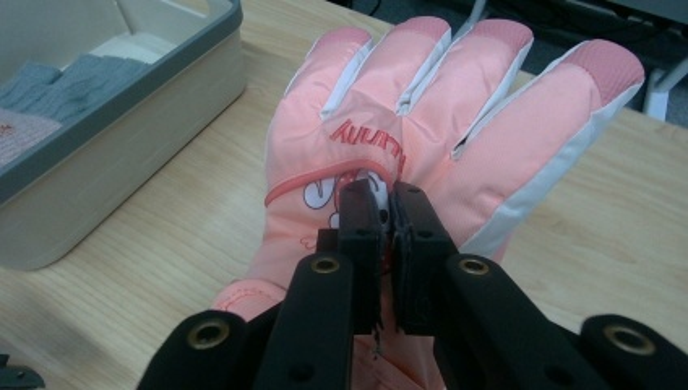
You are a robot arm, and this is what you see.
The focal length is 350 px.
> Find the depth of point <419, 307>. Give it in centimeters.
8.0 cm.
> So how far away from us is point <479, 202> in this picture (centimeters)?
10.6 cm.
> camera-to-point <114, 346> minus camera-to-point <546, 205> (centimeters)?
-7.9 cm.
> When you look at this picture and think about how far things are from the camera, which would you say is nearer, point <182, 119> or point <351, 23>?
Point <182, 119>.
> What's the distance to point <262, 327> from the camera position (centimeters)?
6.4 cm.
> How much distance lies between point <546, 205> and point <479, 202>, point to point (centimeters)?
23.5 cm.
